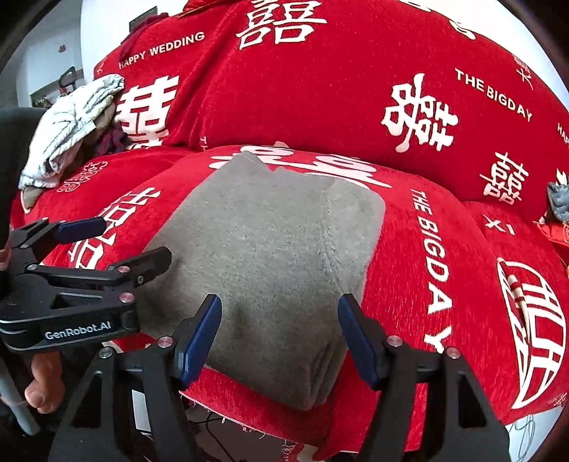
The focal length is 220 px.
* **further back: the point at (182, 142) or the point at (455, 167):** The point at (182, 142).
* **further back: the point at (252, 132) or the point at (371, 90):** The point at (252, 132).
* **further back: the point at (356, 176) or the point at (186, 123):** The point at (186, 123).
